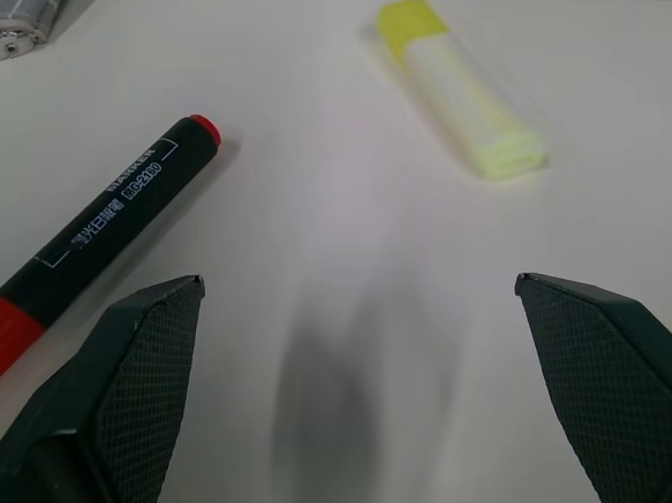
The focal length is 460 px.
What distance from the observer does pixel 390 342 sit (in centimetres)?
13.7

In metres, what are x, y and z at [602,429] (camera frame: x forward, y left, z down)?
(0.073, -0.043, 0.029)

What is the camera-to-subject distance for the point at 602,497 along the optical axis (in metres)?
0.073

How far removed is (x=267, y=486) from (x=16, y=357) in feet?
0.282

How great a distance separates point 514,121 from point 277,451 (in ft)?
0.477

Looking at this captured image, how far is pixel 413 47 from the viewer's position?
0.207 m

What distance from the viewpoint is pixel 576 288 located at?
8.5 centimetres

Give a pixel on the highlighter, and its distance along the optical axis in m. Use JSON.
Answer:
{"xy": [460, 86], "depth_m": 0.194}

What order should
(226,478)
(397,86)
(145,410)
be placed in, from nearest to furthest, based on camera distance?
(145,410) < (226,478) < (397,86)

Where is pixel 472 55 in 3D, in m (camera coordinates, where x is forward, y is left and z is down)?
(0.224, -0.066, -0.095)

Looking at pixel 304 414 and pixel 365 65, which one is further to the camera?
pixel 365 65

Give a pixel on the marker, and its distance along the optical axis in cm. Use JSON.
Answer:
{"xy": [85, 249], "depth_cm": 14.7}

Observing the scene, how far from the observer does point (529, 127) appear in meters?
0.189

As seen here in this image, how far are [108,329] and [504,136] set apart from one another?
0.153 metres

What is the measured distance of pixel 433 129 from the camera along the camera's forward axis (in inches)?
7.54

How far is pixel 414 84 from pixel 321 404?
150 millimetres

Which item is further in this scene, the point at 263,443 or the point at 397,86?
the point at 397,86

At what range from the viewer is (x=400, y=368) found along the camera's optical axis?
5.20 inches

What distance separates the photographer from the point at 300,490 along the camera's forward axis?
0.374ft
